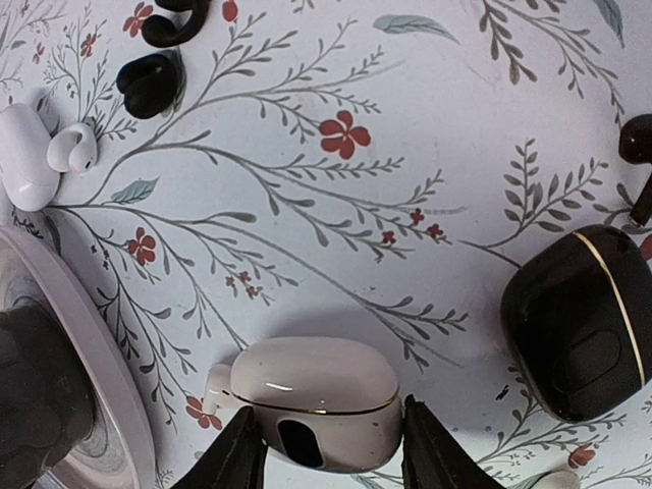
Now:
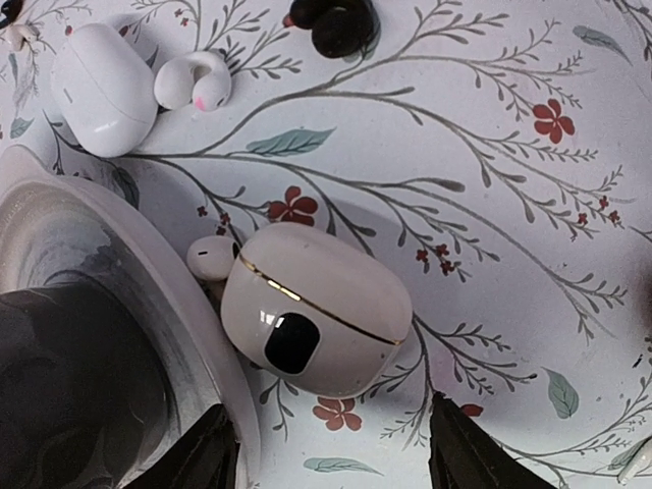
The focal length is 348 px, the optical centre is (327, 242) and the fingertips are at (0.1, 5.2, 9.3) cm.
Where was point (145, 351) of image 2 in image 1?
[70, 358]
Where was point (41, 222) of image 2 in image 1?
[4, 259]
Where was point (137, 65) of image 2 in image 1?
[38, 140]
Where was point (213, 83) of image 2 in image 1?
[79, 151]
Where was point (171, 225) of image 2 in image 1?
[79, 260]
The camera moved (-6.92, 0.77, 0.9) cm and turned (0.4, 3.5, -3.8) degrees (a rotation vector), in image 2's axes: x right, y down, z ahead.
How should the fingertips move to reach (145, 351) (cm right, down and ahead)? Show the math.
In image 1: (70, 358)
Lens distortion: too large to triangulate
Estimated depth ≈ 11.5 cm
Right of the camera ≈ -6.9 cm
Down from the camera ≈ 4.2 cm
Offset = (right, down, depth) - fingertips = (-6.9, 4.2, 11.5) - (0.1, 5.2, 9.3) = (-7.0, -1.0, 2.2) cm
Between the fingers? no
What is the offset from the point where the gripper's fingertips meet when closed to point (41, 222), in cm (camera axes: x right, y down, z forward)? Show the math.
In image 1: (4, 259)
Lens distortion: too large to triangulate
Estimated depth ≈ 12.6 cm
Right of the camera ≈ -13.6 cm
Down from the camera ≈ -0.9 cm
Offset = (right, down, depth) - fingertips = (-13.6, -0.9, 12.6) - (0.1, 5.2, 9.3) = (-13.7, -6.1, 3.3) cm
Between the fingers? no
